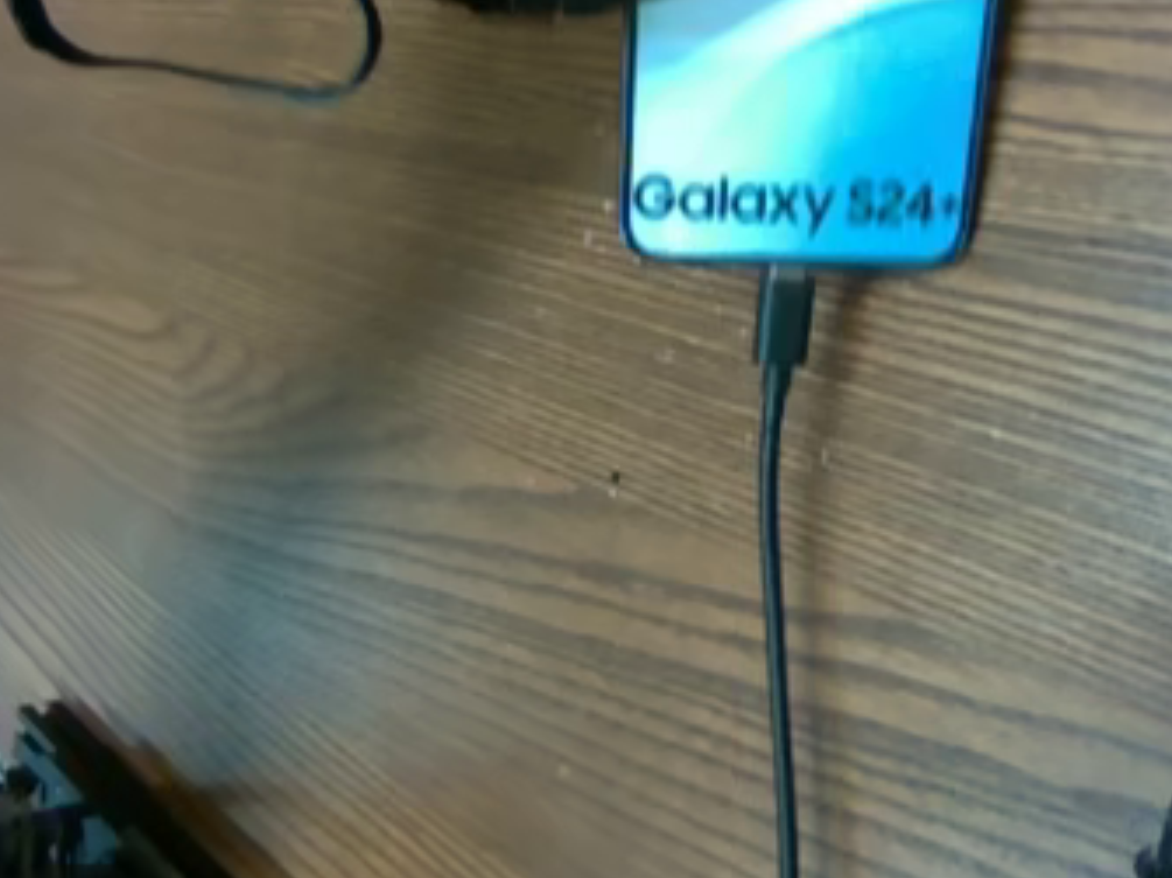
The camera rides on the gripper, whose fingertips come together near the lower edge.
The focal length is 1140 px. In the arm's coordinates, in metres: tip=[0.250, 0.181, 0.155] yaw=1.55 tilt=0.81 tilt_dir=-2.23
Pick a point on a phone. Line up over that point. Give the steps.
Phone: pixel (809, 64)
Going straight down, the gripper lands at: (1160, 621)
Gap right in the picture ≈ -0.058 m
Gap up in the picture ≈ 0.112 m
Picture right, in the arm's axes = (cos(yaw), sin(yaw)) = (cos(1.55), sin(1.55)) = (0.021, 1.000)
Picture up, in the arm's axes = (-sin(yaw), cos(yaw)) = (-1.000, 0.021)
Move = gap right × picture right + gap up × picture up = -0.058 × (0.021, 1.000) + 0.112 × (-1.000, 0.021) = (-0.113, -0.056) m
Target = tip + move = (0.250, 0.181) + (-0.113, -0.056) = (0.137, 0.125) m
Distance to move = √((-0.113)² + (-0.056)²) = 0.126 m
Lined up to begin with (within 0.02 m)? 0.126 ≥ 0.02, so no
